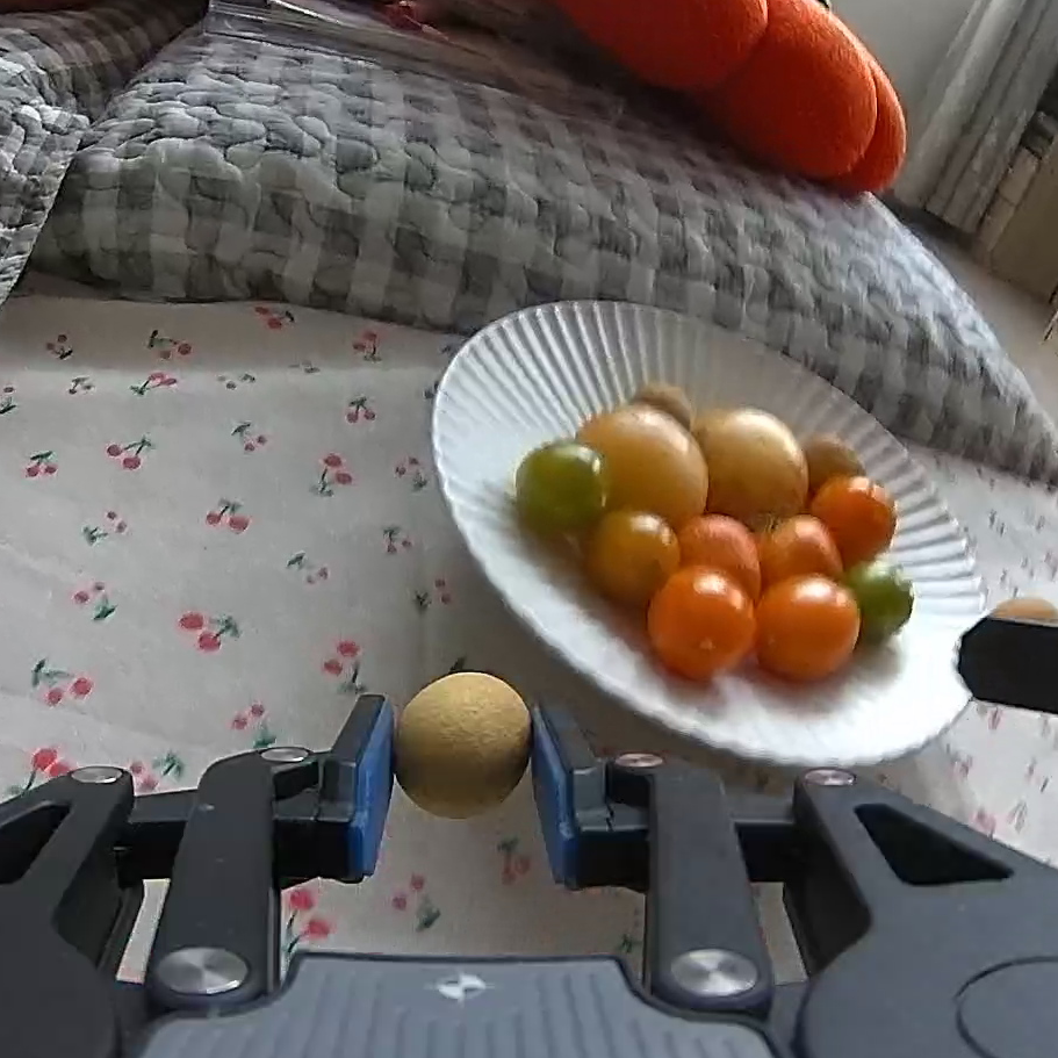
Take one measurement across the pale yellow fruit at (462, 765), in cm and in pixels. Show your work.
Physical span ≈ 2.5 cm
Edges: (462, 673), (462, 818)
Apparent span = 818 − 673 = 145 px
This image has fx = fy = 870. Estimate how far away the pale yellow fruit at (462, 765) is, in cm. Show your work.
Distance = focal length × physical span ÷ apparent span = 870 × 2.5 ÷ 145 = 15.0 cm
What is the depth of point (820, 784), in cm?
9.2
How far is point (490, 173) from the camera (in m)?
0.363
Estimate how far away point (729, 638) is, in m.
0.230
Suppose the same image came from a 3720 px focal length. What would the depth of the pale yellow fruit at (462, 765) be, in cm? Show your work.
Distance = focal length × physical span ÷ apparent span = 3720 × 2.5 ÷ 145 = 64.1 cm
